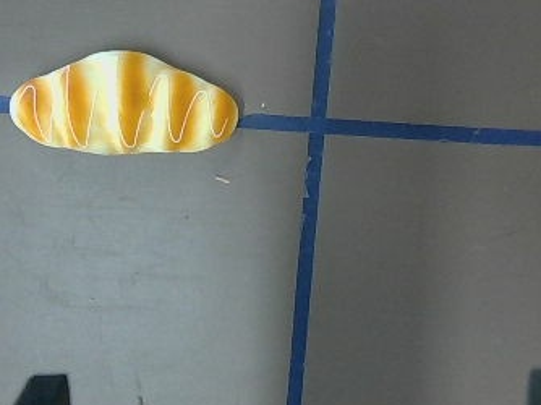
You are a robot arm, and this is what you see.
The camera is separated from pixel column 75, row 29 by 454 mm.
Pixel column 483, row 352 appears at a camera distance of 497 mm.
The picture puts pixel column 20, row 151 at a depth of 466 mm.
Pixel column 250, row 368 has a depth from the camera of 495 mm.
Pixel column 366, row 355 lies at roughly 496 mm from the camera.
